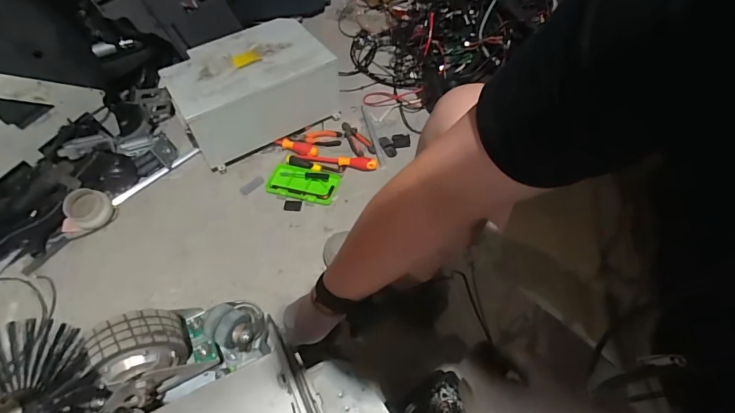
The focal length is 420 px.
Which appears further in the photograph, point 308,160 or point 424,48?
point 424,48

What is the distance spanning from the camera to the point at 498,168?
1.160ft

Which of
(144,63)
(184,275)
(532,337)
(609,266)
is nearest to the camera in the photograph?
(609,266)

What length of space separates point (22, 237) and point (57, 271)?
15.2 centimetres

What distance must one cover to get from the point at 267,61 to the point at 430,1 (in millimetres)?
687

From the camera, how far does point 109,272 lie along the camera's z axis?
97.7 centimetres

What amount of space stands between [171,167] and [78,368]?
759mm

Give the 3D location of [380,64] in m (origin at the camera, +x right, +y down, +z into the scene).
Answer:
(0.044, -0.487, 1.428)

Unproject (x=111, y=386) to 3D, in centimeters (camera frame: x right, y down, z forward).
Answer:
(-33.1, 23.2, 53.6)

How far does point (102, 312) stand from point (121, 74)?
0.74 metres

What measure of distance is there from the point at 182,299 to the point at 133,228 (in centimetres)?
27.7

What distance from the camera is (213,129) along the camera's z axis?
1.08 m

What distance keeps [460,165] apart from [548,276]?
0.23 metres

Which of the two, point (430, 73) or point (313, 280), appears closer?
point (313, 280)

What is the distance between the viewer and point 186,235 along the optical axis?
1.05 meters

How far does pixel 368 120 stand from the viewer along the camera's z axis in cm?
129.4

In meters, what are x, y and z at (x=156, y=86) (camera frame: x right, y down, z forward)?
(-0.650, -0.371, 1.280)

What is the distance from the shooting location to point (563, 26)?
29.4 cm

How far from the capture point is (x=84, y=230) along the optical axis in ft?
3.52

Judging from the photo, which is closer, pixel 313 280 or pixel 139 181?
pixel 313 280

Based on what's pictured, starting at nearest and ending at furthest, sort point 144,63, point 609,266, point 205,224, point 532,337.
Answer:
point 609,266 < point 532,337 < point 205,224 < point 144,63

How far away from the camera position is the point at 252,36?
46.72 inches

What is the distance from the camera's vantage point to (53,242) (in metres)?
1.07
